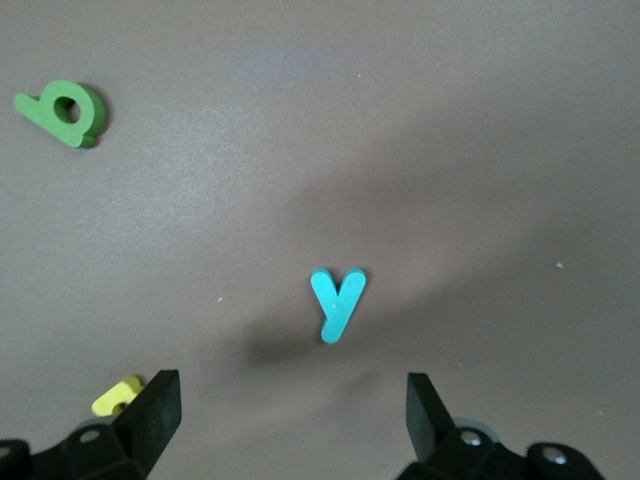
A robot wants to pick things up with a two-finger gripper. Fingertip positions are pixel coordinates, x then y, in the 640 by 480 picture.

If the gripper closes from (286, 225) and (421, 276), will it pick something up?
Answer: No

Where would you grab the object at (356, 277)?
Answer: [[300, 368], [386, 231]]

